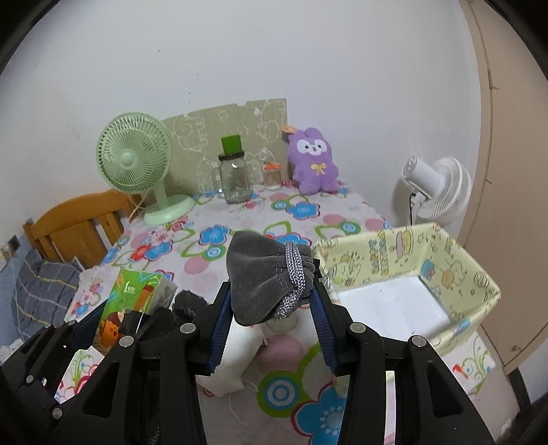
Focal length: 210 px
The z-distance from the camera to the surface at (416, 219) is 67.2 centimeters.
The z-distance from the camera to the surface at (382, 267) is 25.6 centimeters.
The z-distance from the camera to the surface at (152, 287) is 11.5 centimeters.
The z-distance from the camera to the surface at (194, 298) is 25.5 centimeters.
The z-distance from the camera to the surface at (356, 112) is 60.1 centimeters.
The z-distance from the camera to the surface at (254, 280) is 11.2 centimeters.
